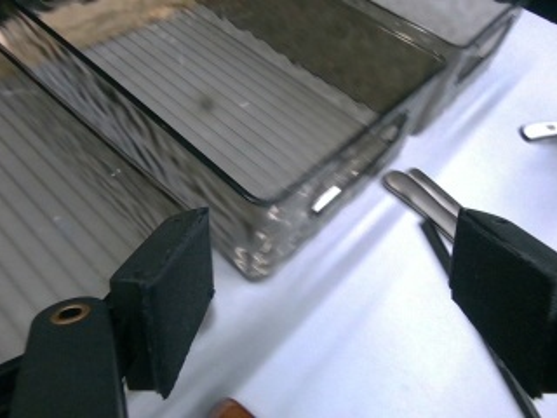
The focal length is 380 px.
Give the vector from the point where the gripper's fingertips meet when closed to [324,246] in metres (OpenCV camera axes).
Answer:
(0.012, 0.015, 0.112)

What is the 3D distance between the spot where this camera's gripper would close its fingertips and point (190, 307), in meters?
0.05

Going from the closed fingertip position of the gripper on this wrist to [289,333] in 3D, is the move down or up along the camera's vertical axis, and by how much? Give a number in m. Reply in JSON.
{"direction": "down", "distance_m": 0.057}

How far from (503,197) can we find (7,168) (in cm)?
32.5

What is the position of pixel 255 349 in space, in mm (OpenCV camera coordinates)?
(-11, 70, 189)

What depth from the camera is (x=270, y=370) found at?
0.18 metres

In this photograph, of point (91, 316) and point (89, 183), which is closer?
point (91, 316)

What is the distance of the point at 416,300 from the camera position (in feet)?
0.69

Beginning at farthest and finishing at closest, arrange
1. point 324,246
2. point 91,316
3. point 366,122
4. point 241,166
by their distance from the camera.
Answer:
point 366,122, point 241,166, point 324,246, point 91,316

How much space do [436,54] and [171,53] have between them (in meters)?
0.21

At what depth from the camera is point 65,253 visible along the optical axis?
0.679ft

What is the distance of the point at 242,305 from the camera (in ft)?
0.66

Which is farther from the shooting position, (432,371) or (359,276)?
(359,276)

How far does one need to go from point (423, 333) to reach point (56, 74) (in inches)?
9.79

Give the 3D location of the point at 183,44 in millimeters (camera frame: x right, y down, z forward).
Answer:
(-79, -138, 320)

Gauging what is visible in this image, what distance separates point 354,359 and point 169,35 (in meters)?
0.29

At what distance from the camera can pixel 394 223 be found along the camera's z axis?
0.24m

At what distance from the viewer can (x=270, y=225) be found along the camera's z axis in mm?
158

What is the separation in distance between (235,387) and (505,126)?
0.945 feet

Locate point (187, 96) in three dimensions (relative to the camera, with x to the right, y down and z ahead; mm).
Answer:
(-67, -84, 285)

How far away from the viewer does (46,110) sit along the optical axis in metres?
0.20

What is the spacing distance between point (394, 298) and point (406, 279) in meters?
0.01

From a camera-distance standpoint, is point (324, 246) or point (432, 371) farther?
point (324, 246)

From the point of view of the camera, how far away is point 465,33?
1.140 feet

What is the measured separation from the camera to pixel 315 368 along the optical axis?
18.6cm

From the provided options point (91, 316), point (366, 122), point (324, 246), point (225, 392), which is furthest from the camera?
point (366, 122)

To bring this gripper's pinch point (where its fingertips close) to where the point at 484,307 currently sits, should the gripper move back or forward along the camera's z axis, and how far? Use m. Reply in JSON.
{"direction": "back", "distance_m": 0.031}
